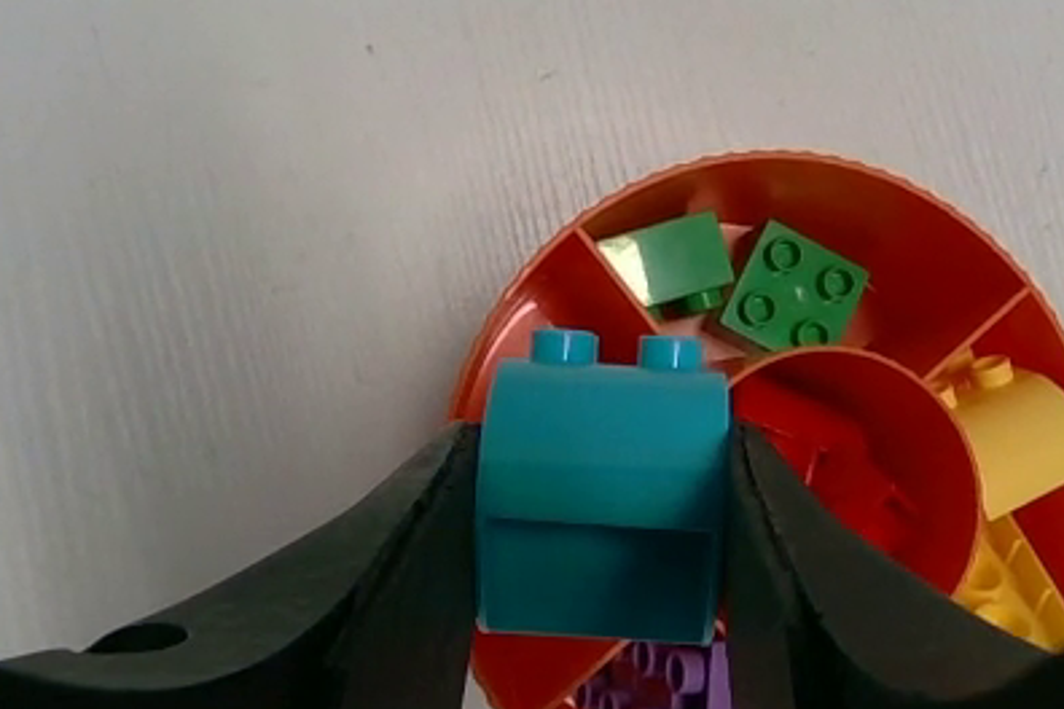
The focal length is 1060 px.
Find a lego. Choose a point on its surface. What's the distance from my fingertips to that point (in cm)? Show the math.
Where the fingertips would meet: pixel (603, 447), depth: about 14.9 cm
Lego: pixel (799, 288), depth: about 27.6 cm
Ahead = object depth - fingertip depth = 27.6 - 14.9 = 12.7 cm
Right of the fingertips: about 4.6 cm
Down from the fingertips: about -2.7 cm
Total distance = sqrt(ahead^2 + right^2 + down^2) = sqrt(12.7^2 + 4.6^2 + (-2.7)^2) = 13.8 cm
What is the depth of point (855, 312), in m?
0.281
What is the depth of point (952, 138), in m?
0.340
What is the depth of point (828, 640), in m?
0.075
